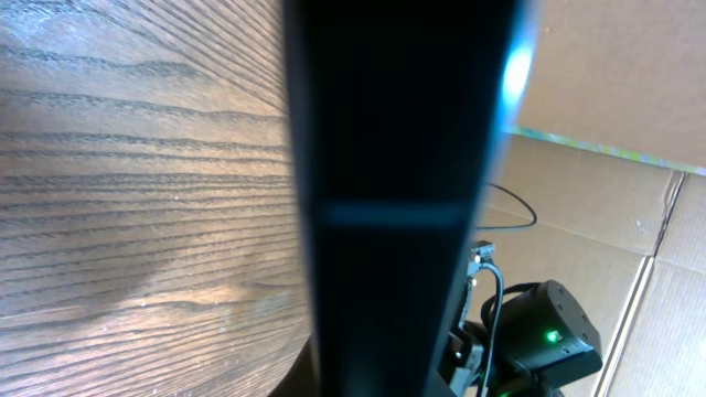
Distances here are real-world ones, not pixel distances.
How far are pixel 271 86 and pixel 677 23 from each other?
0.472m

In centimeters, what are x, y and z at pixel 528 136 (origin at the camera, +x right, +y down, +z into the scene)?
(47.9, -17.2, 97.5)

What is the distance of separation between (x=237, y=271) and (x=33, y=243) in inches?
4.81

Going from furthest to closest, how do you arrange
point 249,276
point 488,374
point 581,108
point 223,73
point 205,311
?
1. point 581,108
2. point 488,374
3. point 249,276
4. point 205,311
5. point 223,73

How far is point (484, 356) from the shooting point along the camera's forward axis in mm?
301

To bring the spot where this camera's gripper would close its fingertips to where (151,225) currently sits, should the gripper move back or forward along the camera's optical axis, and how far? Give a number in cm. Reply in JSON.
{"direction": "forward", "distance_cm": 8.3}

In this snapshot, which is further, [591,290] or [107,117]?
[591,290]

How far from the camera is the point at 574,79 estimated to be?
60.6 cm

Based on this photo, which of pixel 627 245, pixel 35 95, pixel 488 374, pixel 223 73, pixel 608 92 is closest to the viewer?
pixel 35 95

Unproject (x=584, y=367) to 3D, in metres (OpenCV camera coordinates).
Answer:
(0.180, 0.132, 0.278)

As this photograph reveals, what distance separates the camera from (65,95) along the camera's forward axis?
132 mm

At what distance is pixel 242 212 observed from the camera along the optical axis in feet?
0.761

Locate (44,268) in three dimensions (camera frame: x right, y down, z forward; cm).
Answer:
(-12.4, 2.8, 14.3)

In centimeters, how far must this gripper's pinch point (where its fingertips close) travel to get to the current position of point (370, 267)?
5.0

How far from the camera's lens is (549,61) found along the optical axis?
57.5 cm

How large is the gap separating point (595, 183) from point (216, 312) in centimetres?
97.5

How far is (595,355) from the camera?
27.3cm

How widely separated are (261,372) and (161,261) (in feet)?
0.564

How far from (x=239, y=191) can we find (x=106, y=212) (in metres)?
0.078

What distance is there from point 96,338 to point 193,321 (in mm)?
59

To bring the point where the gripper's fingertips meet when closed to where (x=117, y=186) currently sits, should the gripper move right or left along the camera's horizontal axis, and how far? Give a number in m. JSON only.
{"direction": "left", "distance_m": 0.104}

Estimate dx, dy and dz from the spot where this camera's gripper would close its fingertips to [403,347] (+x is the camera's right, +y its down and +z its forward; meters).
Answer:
(0.009, -0.009, -0.036)

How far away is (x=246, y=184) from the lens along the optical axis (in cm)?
22.8

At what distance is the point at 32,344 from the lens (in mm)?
148

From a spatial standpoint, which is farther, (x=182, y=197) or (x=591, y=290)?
(x=591, y=290)

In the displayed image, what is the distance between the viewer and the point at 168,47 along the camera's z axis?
15.9cm

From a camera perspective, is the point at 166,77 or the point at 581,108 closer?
the point at 166,77
